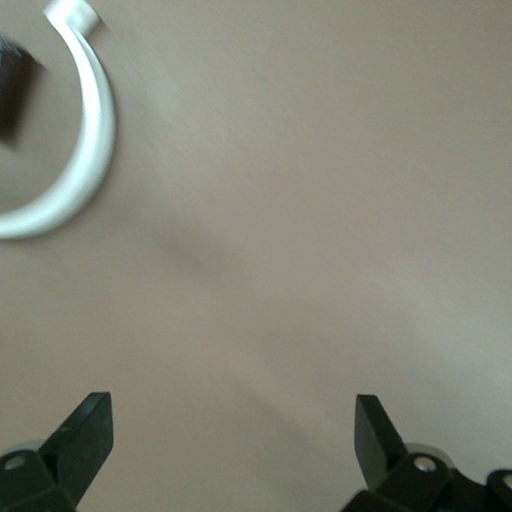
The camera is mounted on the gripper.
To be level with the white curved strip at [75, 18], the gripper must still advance 122 mm.
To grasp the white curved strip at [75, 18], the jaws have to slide left.
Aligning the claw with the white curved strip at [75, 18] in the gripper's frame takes 110 mm to the left and 210 mm up.
